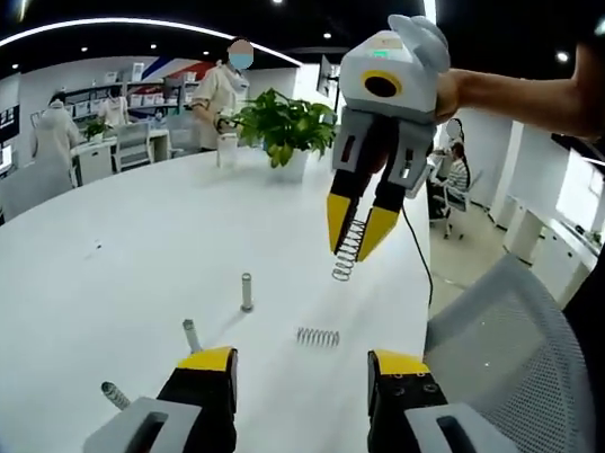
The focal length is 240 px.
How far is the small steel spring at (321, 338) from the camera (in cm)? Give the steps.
Physical size: about 5.3 cm
Endpoints: (296, 335), (338, 340)
Apparent size = sqrt((338 - 296)^2 + (340 - 335)^2) = 42 px
Distance from the camera = focal length * physical size / apparent size = 240 * 5.3 / 42 = 30.3 cm
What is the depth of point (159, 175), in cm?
78.0
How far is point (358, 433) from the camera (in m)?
0.18
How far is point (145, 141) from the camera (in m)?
2.24
